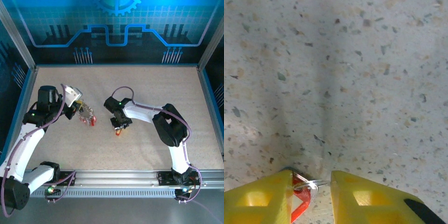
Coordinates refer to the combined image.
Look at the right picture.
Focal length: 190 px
**Question:** fingertips to the key located at (301, 202), full move in tool frame pls
I need it in inches.
**Answer:** Left 0.2 inches; down 0.8 inches; forward 0.1 inches.

